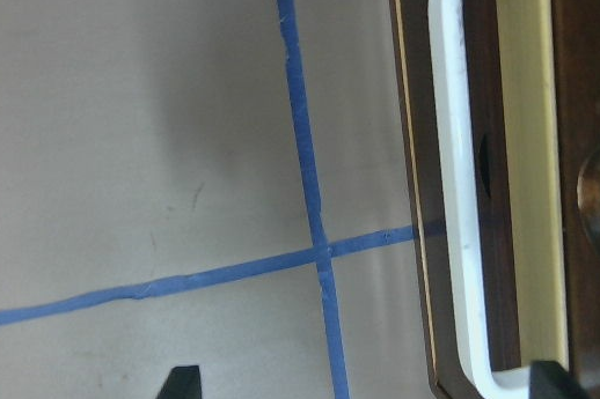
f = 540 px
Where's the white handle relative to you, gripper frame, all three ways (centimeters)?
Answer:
right 5.5, down 2.4, forward 3.9
